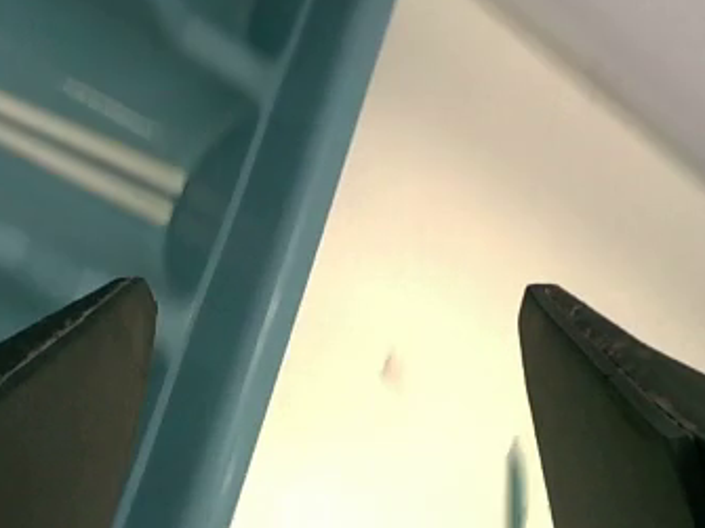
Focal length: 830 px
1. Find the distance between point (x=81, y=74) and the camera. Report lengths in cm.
It's 35.6 centimeters away.
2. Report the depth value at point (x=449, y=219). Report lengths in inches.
Roughly 20.1 inches from the viewpoint.
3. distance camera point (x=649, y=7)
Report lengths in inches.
It's 22.2 inches away.
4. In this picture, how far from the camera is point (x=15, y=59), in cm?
34.4 centimeters from the camera.
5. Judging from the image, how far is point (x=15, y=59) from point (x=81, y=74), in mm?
Straight line: 27 millimeters.
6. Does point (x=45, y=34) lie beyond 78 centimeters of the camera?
No.
